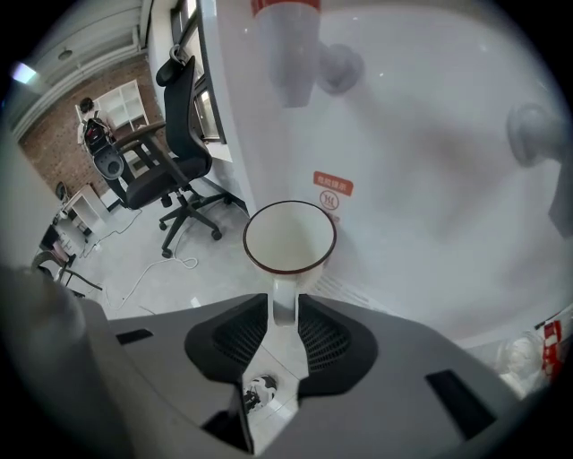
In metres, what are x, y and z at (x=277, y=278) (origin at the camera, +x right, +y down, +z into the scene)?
(-0.005, 0.034, 0.086)

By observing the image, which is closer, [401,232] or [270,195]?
[401,232]

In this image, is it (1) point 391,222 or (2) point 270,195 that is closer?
(1) point 391,222

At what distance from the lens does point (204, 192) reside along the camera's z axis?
1224mm

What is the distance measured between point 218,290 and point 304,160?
0.73 meters

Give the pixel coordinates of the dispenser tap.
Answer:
(291, 64)

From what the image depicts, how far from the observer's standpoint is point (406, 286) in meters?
0.09

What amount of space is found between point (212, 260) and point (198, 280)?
139mm

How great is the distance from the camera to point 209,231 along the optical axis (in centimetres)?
87.9

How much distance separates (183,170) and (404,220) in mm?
887

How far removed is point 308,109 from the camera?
2.73 inches

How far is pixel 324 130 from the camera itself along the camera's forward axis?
7.5cm

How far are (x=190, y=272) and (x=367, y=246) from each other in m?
0.89

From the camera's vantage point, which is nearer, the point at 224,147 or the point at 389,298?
the point at 389,298

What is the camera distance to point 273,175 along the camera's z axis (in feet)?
0.39

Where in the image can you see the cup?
(289, 238)

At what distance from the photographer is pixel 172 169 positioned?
501 millimetres

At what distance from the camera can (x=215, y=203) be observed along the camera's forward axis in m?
1.11

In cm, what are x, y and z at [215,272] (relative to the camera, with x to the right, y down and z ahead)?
(-38.8, 25.1, 67.5)
